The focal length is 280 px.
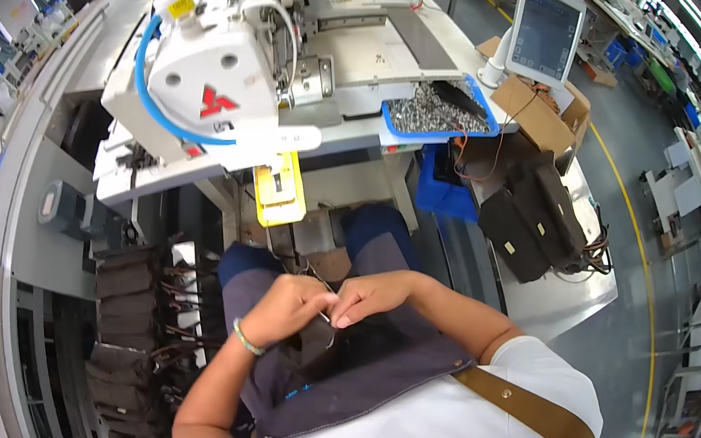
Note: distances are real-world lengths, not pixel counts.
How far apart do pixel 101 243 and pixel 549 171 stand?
4.668ft

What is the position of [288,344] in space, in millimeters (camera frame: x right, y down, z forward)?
(-85, 177, 362)

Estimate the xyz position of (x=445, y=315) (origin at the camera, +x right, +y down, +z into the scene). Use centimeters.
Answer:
(13.7, 13.7, 37.2)

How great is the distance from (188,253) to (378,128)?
633mm

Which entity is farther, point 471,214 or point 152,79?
point 471,214

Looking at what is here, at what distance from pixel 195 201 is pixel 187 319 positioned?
74.9 cm

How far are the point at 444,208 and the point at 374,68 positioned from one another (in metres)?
0.60

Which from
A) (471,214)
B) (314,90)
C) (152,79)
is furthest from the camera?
(471,214)

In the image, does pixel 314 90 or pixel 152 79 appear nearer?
pixel 152 79

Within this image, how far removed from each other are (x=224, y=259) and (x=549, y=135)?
91.7 cm

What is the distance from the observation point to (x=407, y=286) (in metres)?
0.37

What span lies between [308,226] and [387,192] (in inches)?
14.78

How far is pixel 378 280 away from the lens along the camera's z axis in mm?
364

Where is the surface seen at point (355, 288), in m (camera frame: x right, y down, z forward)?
(0.008, 0.090, 0.356)

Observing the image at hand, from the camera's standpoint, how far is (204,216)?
123.5cm

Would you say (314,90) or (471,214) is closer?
(314,90)

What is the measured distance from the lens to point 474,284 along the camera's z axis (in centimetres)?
126.2

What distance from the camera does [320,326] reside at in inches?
13.49

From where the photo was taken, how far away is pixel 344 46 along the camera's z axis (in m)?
0.53

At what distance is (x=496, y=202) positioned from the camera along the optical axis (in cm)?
63.9

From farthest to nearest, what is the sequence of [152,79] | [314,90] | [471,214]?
[471,214] > [314,90] > [152,79]

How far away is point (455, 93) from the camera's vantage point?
2.089 feet

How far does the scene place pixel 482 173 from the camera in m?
0.72
